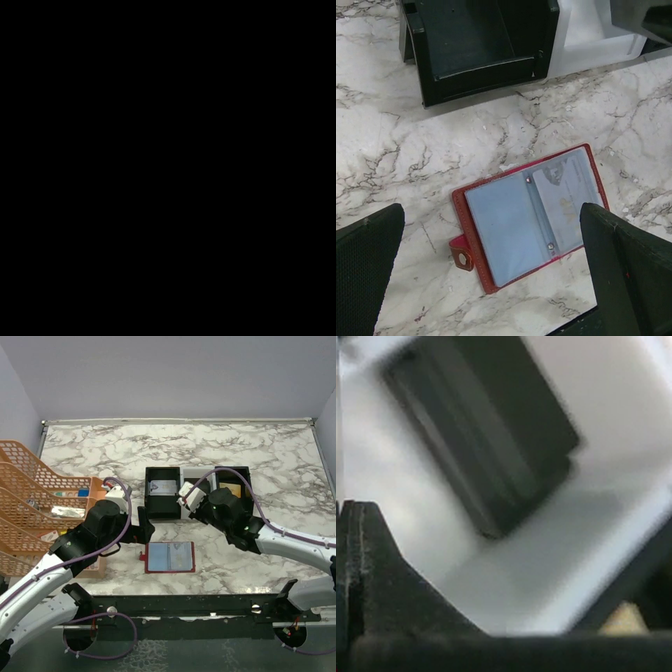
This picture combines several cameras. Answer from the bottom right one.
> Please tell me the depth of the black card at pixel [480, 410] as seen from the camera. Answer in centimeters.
The estimated depth of the black card at pixel [480, 410] from the camera is 29.9 centimeters.
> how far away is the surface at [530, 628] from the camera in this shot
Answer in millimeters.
The estimated depth of the surface at [530, 628] from the camera is 233 millimeters.
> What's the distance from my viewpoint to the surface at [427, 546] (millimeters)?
The surface at [427, 546] has a depth from the camera of 299 millimeters.
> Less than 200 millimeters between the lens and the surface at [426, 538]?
no
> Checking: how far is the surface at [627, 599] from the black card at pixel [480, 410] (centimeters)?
The distance from the surface at [627, 599] to the black card at pixel [480, 410] is 10.0 centimeters.
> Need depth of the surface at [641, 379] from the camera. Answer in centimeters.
The distance between the lens and the surface at [641, 379] is 28.8 centimeters.
